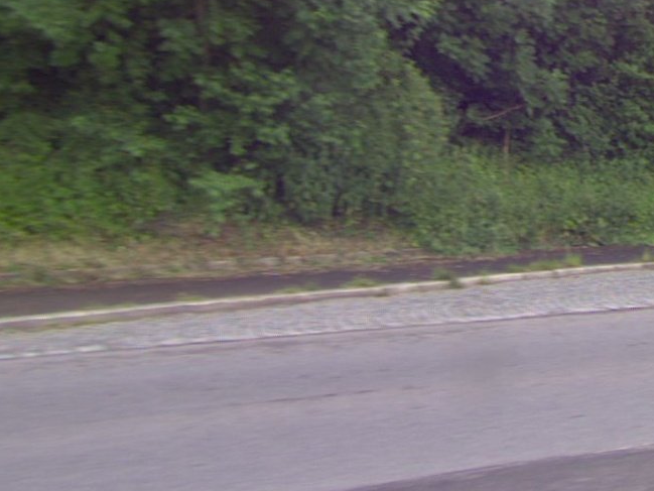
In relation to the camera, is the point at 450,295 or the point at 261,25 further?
the point at 261,25

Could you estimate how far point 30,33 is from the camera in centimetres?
1262

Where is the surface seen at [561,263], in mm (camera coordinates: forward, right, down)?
(11707, 2827, 227)

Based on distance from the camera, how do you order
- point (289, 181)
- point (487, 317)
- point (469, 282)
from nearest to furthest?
point (487, 317) < point (469, 282) < point (289, 181)

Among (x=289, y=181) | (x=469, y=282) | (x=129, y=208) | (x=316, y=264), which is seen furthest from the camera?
(x=289, y=181)

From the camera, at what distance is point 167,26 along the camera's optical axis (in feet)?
38.8

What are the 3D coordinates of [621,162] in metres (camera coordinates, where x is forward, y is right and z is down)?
(16.36, 5.01, -1.33)

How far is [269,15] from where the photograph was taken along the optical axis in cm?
1333

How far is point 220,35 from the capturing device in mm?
12895

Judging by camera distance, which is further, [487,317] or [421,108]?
[421,108]

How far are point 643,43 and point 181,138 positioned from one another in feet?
26.4

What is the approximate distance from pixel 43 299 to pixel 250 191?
4.83 metres

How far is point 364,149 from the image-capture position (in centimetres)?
1399

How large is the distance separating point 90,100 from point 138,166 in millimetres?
981

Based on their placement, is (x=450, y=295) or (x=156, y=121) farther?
(x=156, y=121)

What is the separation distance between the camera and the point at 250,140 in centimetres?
1314

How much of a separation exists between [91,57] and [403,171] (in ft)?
14.9

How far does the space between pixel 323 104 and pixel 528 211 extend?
3.42 metres

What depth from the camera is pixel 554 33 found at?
15.8 metres

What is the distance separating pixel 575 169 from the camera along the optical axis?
53.0 feet

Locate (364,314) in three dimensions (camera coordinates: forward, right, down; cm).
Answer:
(850, 34, 55)

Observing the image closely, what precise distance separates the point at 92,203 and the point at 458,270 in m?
4.36

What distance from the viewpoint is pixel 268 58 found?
13.4 m
